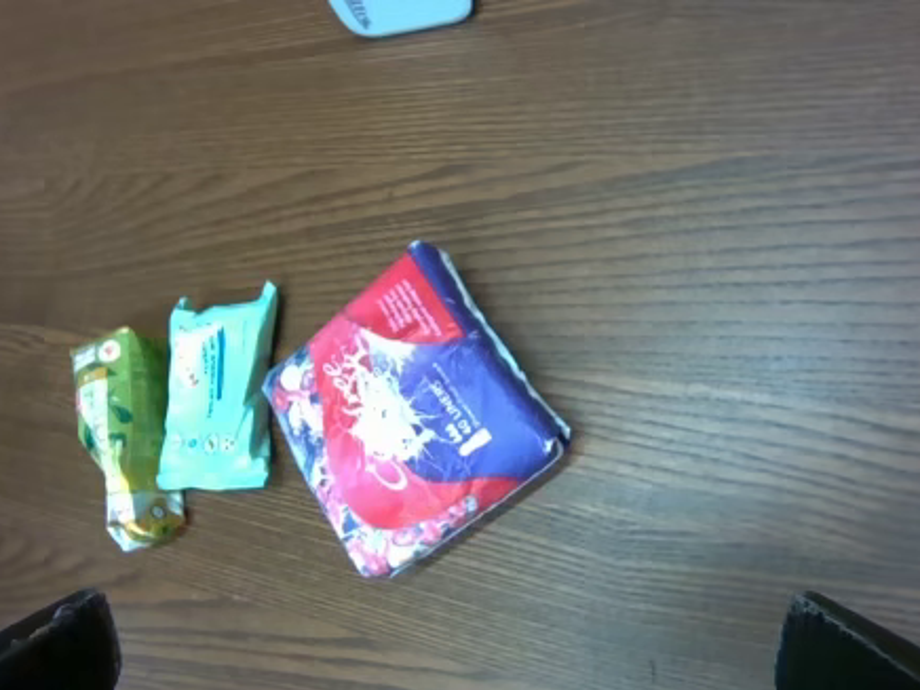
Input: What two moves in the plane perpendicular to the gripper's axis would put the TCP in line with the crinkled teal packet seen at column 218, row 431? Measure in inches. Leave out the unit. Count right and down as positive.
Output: (-5.6, 5.4)
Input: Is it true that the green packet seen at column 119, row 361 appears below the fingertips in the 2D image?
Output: no
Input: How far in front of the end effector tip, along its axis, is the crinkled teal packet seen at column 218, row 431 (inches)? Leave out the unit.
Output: 11.8
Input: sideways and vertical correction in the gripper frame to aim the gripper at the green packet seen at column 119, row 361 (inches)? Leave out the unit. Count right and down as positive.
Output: (-8.5, 4.2)
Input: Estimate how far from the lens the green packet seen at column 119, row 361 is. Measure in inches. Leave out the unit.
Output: 17.6
